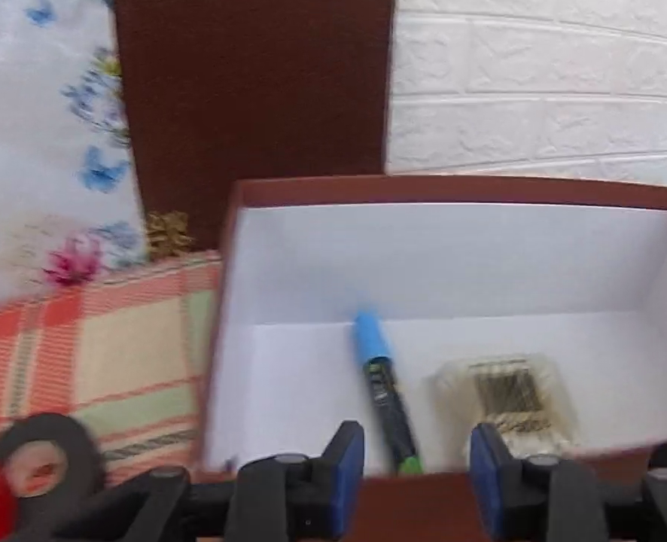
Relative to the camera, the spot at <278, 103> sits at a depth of 40 centimeters.
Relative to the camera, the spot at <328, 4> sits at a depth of 38 centimeters.
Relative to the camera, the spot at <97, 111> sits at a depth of 36 centimeters.
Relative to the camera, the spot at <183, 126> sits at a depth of 39 centimeters.
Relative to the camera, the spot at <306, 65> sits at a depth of 40 centimeters.
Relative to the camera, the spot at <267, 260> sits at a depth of 32 centimeters.
